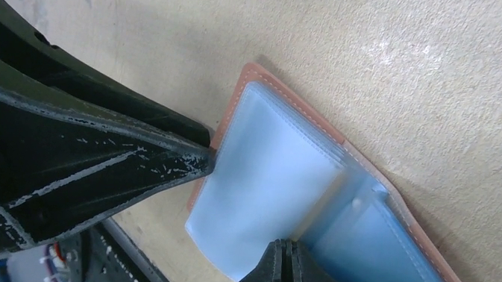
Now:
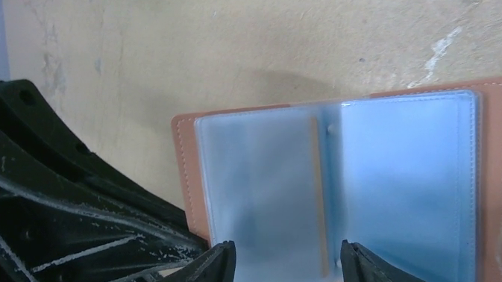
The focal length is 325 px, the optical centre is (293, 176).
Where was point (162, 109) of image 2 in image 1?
[176, 62]
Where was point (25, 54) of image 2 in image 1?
out of view
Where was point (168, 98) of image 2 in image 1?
[184, 47]
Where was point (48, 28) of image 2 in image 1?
out of view
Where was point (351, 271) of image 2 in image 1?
on the gripper
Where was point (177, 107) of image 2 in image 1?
[198, 61]
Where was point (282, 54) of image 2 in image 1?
out of view
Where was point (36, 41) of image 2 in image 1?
out of view
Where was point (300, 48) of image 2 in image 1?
out of view
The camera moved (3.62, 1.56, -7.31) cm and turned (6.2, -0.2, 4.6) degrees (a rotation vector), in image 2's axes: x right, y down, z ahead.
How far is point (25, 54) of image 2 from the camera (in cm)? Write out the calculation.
Same point in image 1: out of view, so can't triangulate
Depth by eye: about 46.9 cm
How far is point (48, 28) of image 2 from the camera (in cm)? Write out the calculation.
Same point in image 1: out of view, so can't triangulate
Depth by eye: about 40.1 cm
